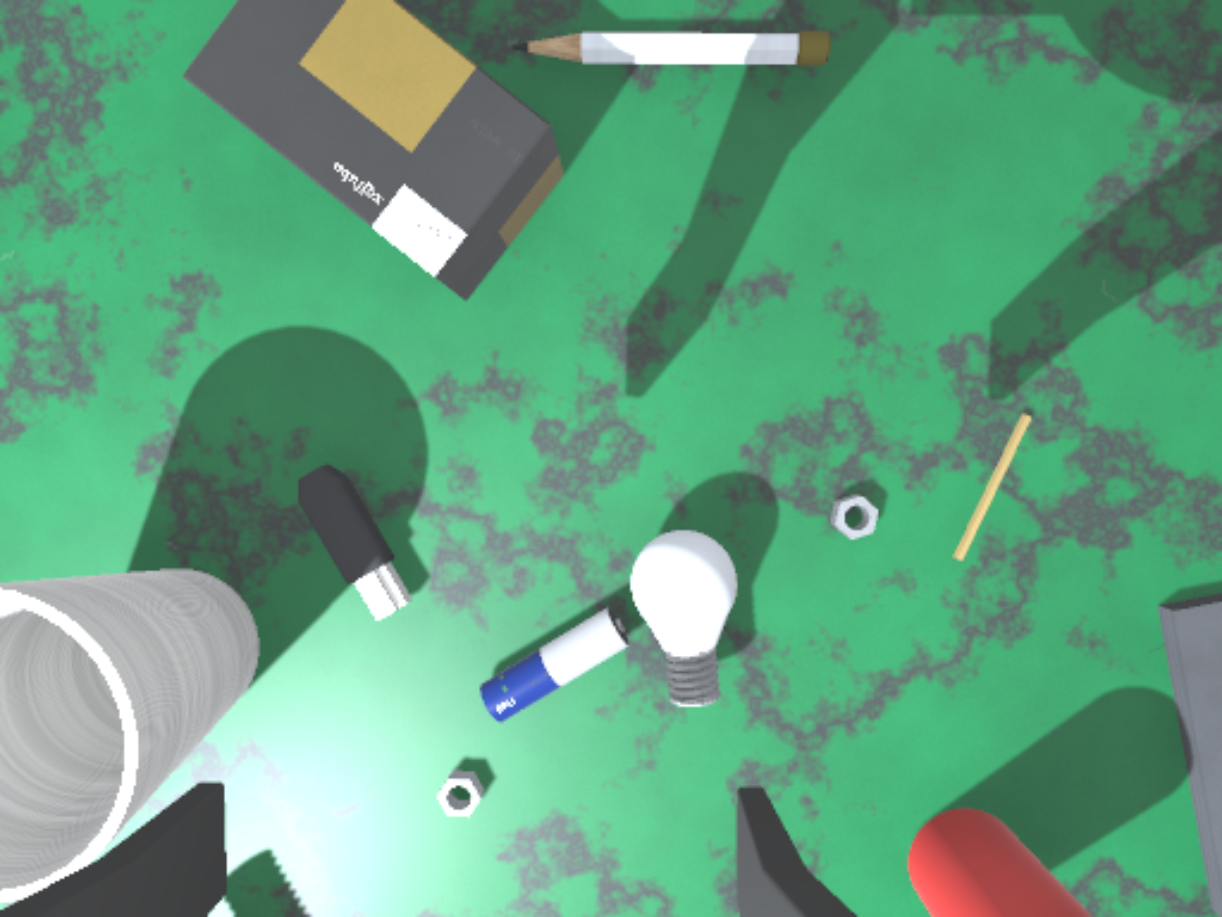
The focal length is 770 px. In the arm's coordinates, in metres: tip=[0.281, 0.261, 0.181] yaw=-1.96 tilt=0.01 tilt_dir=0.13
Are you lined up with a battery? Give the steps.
Battery: at (554, 665)
Where the gripper would land: (542, 665)
Offset right in the picture: about 0.004 m
Offset up in the picture: about 0.001 m
Picture right, in the arm's axes = (cos(yaw), sin(yaw)) = (cos(-1.96), sin(-1.96)) = (-0.379, -0.925)
Picture up, in the arm's axes = (-sin(yaw), cos(yaw)) = (0.925, -0.379)
Move = offset right * picture right + offset up * picture up = 0.004 * (-0.379, -0.925) + 0.001 * (0.925, -0.379) = (-0.001, -0.004) m
Goal = tip + move = (0.281, 0.261) + (-0.001, -0.004) = (0.280, 0.257) m
Length of the move = sqrt((-0.001)^2 + (-0.004)^2) = 0.004 m
Lined up (within 0.02 m)? 0.004 < 0.02, so yes
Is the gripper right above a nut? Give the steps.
Nut: at (454, 803)
Where the gripper would land: (542, 665)
Offset right in the picture: about -0.031 m
Offset up in the picture: about -0.052 m
Picture right, in the arm's axes = (cos(yaw), sin(yaw)) = (cos(-1.96), sin(-1.96)) = (-0.379, -0.925)
Picture up, in the arm's axes = (-sin(yaw), cos(yaw)) = (0.925, -0.379)
Move = offset right * picture right + offset up * picture up = -0.031 * (-0.379, -0.925) + (-0.052) * (0.925, -0.379) = (-0.036, 0.048) m
Goal = tip + move = (0.281, 0.261) + (-0.036, 0.048) = (0.245, 0.309) m
Length of the move = sqrt((-0.036)^2 + 0.048^2) = 0.060 m
Lined up (within 0.02 m)? 0.060 >= 0.02, so no
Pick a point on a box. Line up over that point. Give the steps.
Box: at (387, 125)
Where the gripper would land: (542, 665)
Offset right in the picture: about -0.040 m
Offset up in the picture: about 0.161 m
Picture right, in the arm's axes = (cos(yaw), sin(yaw)) = (cos(-1.96), sin(-1.96)) = (-0.379, -0.925)
Picture up, in the arm's axes = (-sin(yaw), cos(yaw)) = (0.925, -0.379)
Move = offset right * picture right + offset up * picture up = -0.040 * (-0.379, -0.925) + 0.161 * (0.925, -0.379) = (0.164, -0.024) m
Goal = tip + move = (0.281, 0.261) + (0.164, -0.024) = (0.445, 0.237) m
Length of the move = sqrt(0.164^2 + (-0.024)^2) = 0.166 m
Lined up to begin with (within 0.02 m)? 0.166 >= 0.02, so no
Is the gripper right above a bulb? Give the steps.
Bulb: at (686, 607)
Where the gripper would land: (542, 665)
Offset right in the picture: about 0.045 m
Offset up in the picture: about 0.024 m
Picture right, in the arm's axes = (cos(yaw), sin(yaw)) = (cos(-1.96), sin(-1.96)) = (-0.379, -0.925)
Picture up, in the arm's axes = (-sin(yaw), cos(yaw)) = (0.925, -0.379)
Move = offset right * picture right + offset up * picture up = 0.045 * (-0.379, -0.925) + 0.024 * (0.925, -0.379) = (0.005, -0.051) m
Goal = tip + move = (0.281, 0.261) + (0.005, -0.051) = (0.286, 0.210) m
Length of the move = sqrt(0.005^2 + (-0.051)^2) = 0.051 m
Lined up (within 0.02 m)? 0.051 >= 0.02, so no
